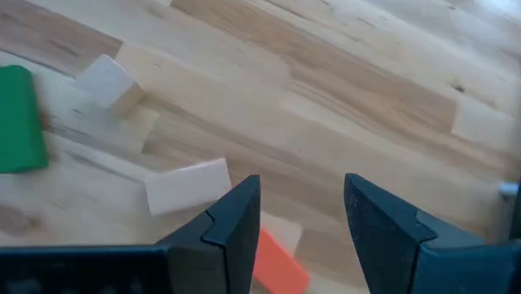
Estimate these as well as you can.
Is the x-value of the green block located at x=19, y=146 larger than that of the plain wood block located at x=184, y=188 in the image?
no
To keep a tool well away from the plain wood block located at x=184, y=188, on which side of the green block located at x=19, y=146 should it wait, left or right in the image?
left
